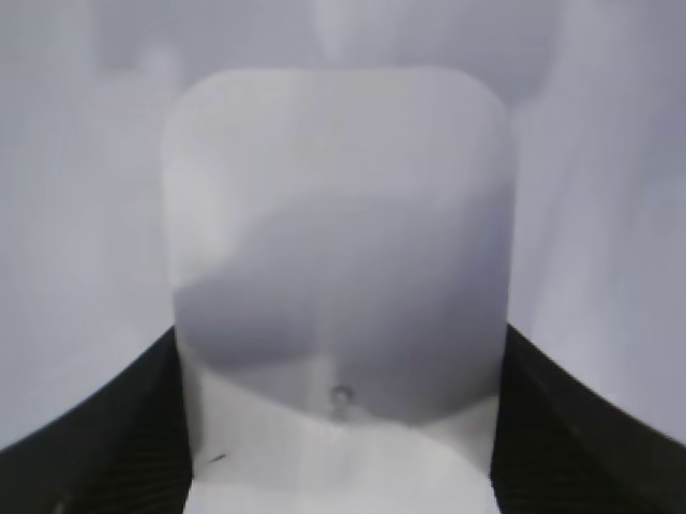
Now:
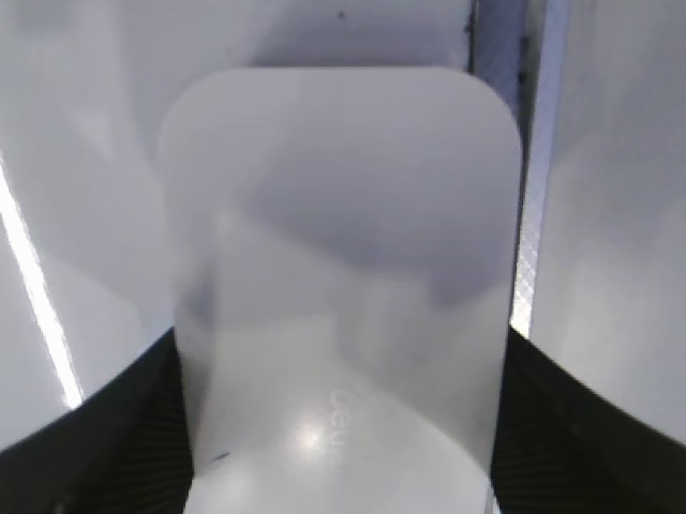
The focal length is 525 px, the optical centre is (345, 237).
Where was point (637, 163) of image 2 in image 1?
out of view
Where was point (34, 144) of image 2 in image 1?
[531, 239]
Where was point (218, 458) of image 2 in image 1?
moved
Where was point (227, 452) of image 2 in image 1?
moved
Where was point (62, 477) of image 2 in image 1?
on the gripper
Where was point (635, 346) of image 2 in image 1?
out of view
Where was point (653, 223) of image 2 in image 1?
out of view
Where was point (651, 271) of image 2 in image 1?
out of view
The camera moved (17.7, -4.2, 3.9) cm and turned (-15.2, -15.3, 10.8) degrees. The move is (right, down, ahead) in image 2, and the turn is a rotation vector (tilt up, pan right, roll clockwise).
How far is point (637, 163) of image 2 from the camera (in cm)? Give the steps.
Same point in image 1: out of view, so can't triangulate
Estimated depth ≈ 12.4 cm
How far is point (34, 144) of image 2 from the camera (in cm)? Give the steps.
Same point in image 1: (531, 239)
Lens distortion: small
With the camera's turn undone = (531, 239) rotated by (15.2, 15.3, -10.8) degrees = (706, 28)
Shift in x = 706 − 34 = 672 px
Pixels from centre = 706 − 345 = 361 px
Depth = (focal length × move right − pixels from centre × move ahead) ÷ shift = (525 × 17.7 − 361 × 3.9) ÷ 672 = (9292.5 − 1407.9) ÷ 672 = 7884.6 ÷ 672 = 11.7 cm
